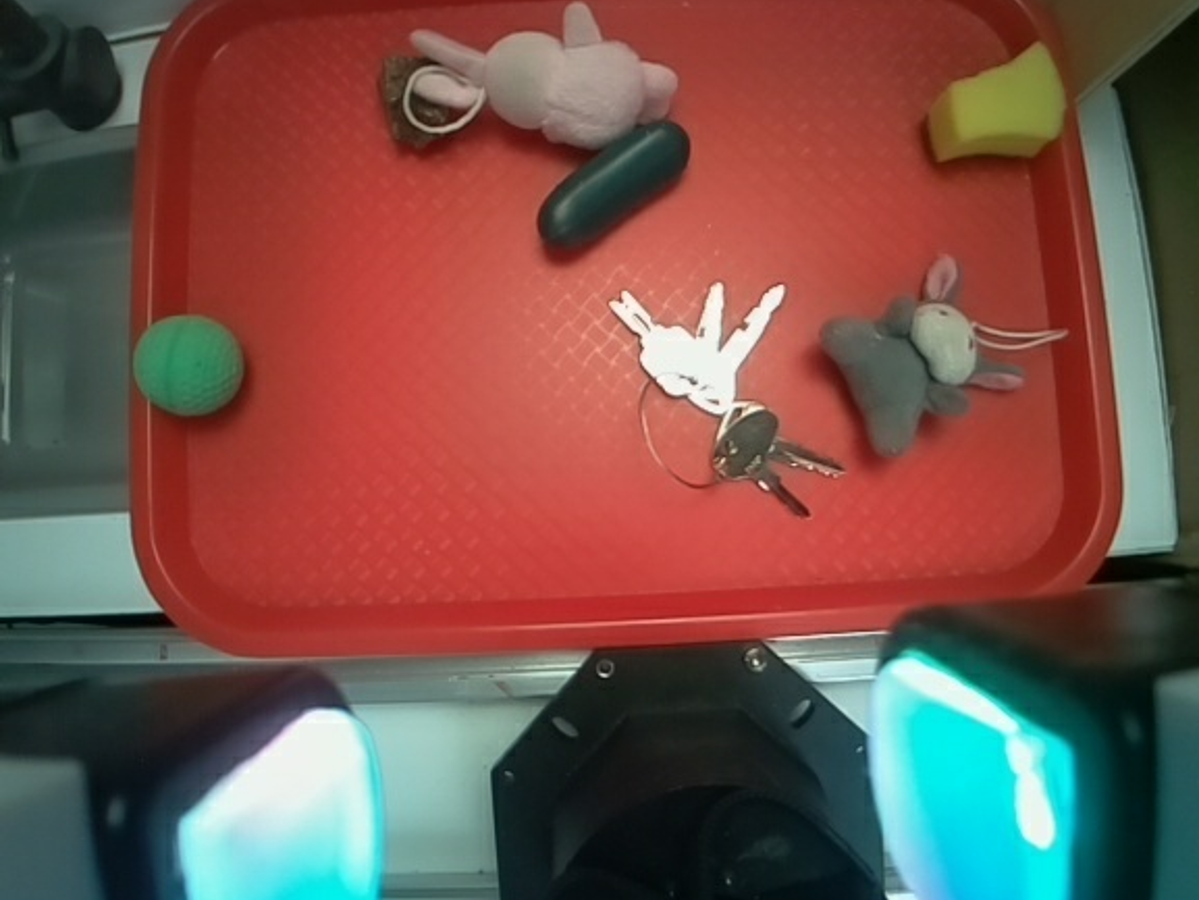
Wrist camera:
Q: Would the ball go between two walls 0.09 metres apart?
A: Yes
Q: distance the red tray located at (520, 583) and the ball located at (190, 364)
No need to be exact.
A: 0.15 metres
